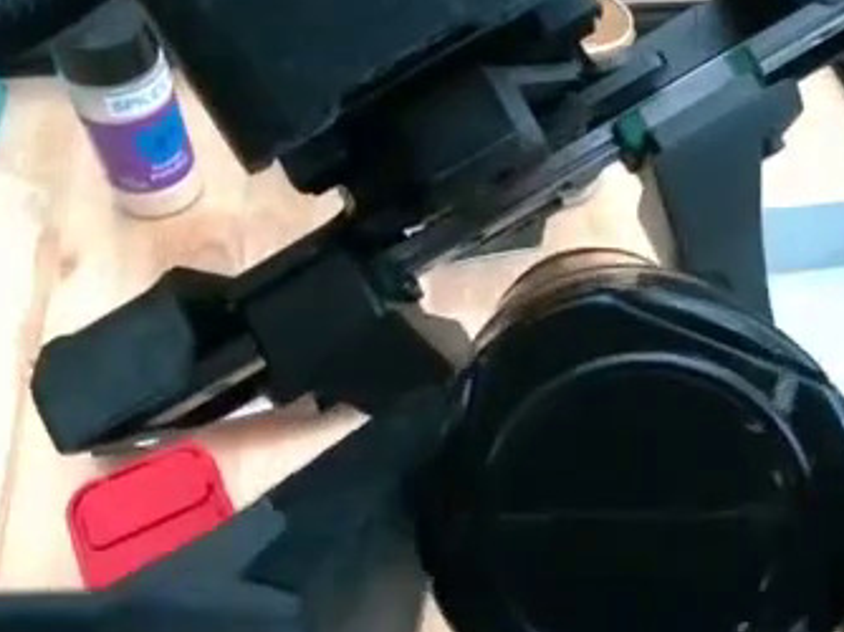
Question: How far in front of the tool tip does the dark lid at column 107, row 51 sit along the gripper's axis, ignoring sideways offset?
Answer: Estimated 27.5 cm.

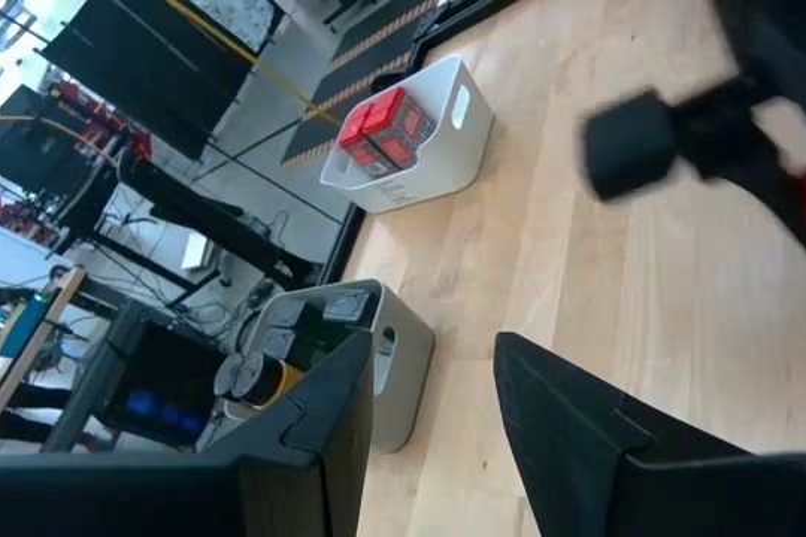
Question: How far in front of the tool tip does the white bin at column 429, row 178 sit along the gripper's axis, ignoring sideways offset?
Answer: Estimated 43.9 cm.

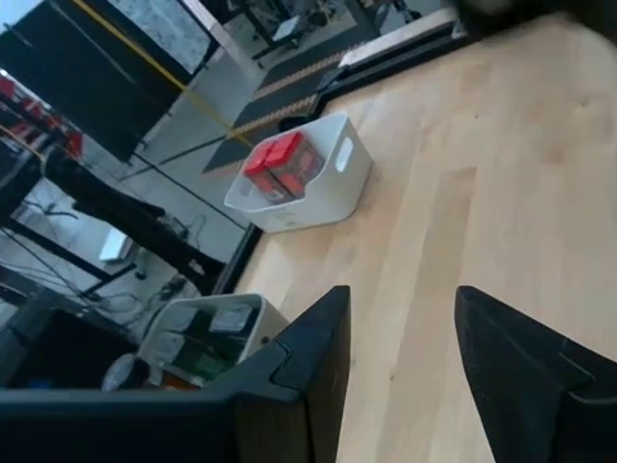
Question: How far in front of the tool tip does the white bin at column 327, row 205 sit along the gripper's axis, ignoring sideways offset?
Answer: Estimated 42.7 cm.

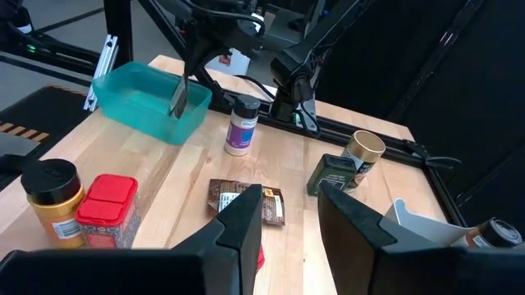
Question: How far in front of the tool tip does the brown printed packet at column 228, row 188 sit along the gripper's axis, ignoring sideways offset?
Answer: Estimated 28.8 cm.

